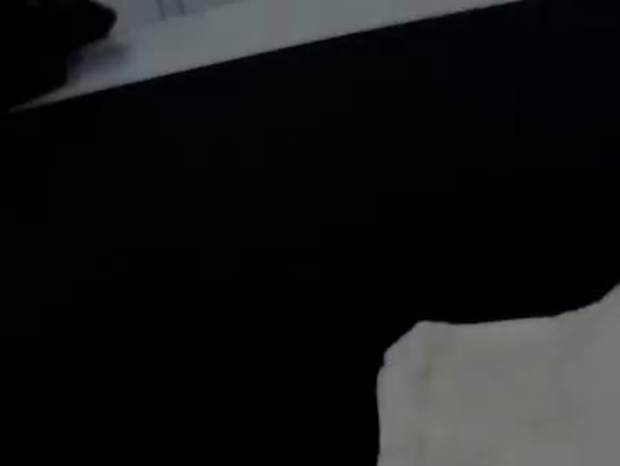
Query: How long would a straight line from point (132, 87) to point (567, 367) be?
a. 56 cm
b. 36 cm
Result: a
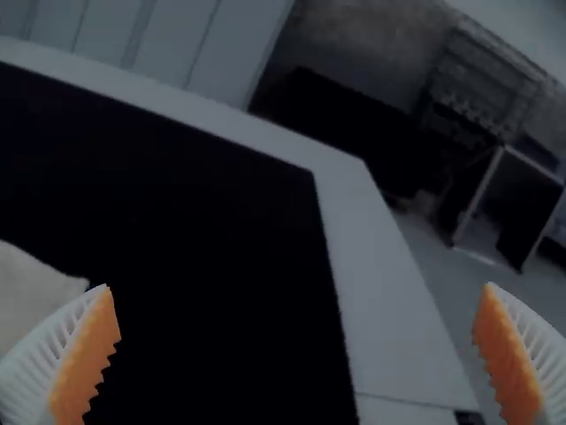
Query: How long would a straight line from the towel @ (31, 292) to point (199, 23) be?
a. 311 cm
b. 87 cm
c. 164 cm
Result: a
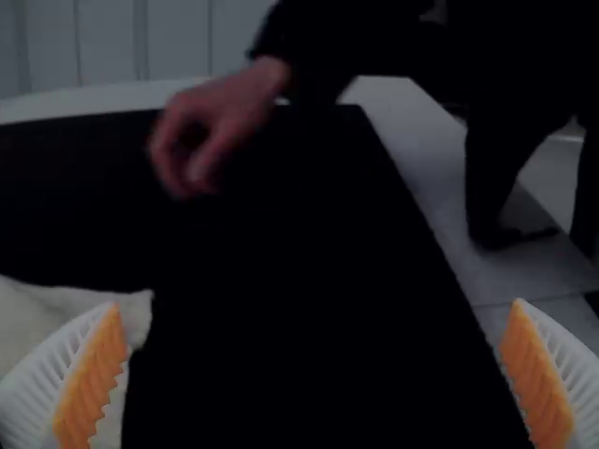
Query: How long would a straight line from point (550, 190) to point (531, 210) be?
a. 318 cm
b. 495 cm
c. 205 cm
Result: c
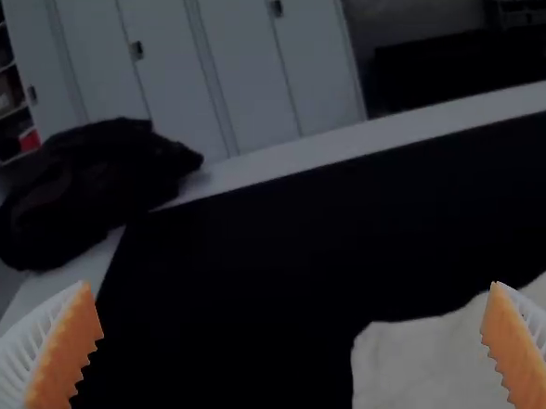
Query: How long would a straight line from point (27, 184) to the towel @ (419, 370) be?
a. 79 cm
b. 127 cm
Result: a
